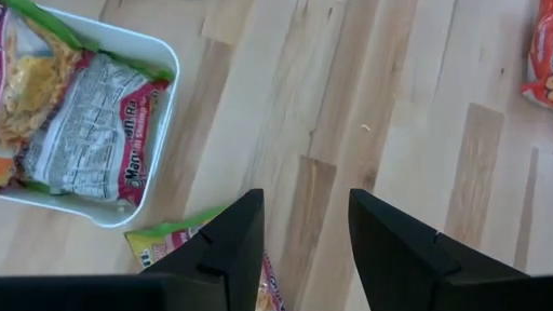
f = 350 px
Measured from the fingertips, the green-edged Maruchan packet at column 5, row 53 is 23.0 centimetres away.
